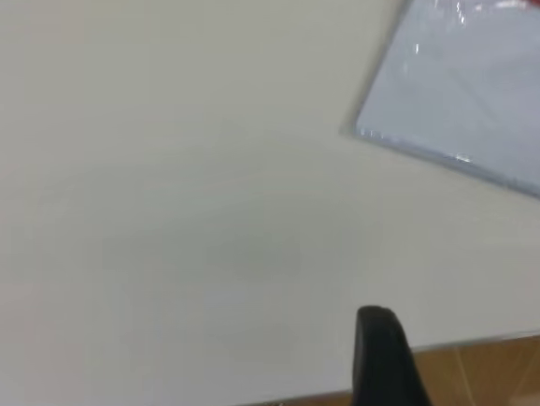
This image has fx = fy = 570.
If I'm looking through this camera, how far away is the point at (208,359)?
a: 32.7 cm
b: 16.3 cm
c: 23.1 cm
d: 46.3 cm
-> d: 46.3 cm
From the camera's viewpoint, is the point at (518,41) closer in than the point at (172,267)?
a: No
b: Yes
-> a: No
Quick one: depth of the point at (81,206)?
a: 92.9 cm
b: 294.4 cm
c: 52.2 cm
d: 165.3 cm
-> c: 52.2 cm
